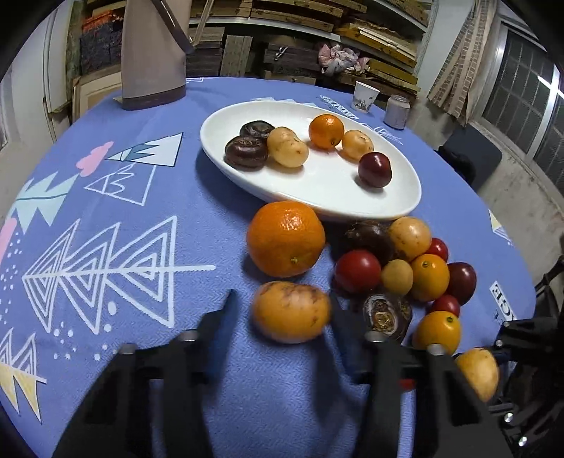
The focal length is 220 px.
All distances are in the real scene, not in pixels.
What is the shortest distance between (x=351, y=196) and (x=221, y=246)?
136 millimetres

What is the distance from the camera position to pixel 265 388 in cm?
9.7

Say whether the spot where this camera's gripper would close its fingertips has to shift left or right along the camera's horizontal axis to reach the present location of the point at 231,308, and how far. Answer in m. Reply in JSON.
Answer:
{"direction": "left", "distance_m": 0.026}

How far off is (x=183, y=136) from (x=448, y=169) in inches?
21.91

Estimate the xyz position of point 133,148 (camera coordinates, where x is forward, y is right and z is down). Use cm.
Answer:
(21.5, -19.4, -11.9)

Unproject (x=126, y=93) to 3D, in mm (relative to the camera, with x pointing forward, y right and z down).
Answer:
(289, -334, -311)

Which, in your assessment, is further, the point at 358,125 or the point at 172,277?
the point at 358,125

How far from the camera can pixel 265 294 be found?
10.5cm

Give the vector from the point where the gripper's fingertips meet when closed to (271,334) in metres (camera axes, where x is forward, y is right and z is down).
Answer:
(-0.029, -0.005, 0.013)

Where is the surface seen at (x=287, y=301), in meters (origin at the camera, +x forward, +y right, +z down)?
(0.100, 0.002, 0.029)

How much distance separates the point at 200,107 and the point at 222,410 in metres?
0.435

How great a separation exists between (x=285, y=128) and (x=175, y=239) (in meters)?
0.150

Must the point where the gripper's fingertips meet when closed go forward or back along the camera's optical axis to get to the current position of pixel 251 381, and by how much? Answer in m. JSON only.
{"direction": "back", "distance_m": 0.032}

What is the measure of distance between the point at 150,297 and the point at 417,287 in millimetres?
185

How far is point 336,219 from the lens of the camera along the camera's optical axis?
0.497ft

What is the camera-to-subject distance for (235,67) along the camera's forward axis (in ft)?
3.401

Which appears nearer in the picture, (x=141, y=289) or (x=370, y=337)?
(x=370, y=337)

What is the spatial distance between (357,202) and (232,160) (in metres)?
0.127

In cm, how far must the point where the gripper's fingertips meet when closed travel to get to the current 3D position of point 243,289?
2.5

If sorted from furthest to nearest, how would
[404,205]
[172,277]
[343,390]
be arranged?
[404,205], [172,277], [343,390]

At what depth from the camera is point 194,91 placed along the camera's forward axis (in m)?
0.400

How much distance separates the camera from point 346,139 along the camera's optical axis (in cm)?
24.7

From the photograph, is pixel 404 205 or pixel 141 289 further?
pixel 404 205

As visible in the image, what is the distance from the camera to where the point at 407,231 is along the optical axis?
14.4 centimetres

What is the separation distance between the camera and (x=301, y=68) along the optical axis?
1.098m

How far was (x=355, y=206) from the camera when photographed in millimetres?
199

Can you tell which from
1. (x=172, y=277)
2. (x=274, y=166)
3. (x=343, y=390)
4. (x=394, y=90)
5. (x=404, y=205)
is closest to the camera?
(x=343, y=390)
